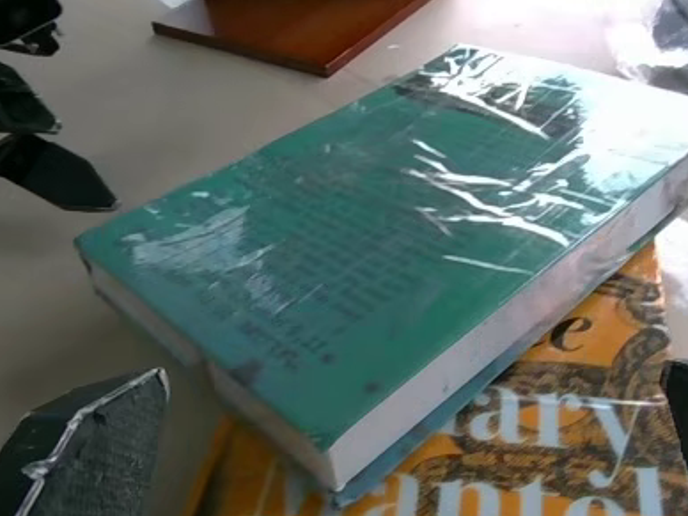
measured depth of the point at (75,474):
7.1cm
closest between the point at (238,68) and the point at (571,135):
the point at (571,135)
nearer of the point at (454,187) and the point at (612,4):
the point at (454,187)
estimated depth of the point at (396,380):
19.6cm
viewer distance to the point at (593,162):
26.8cm
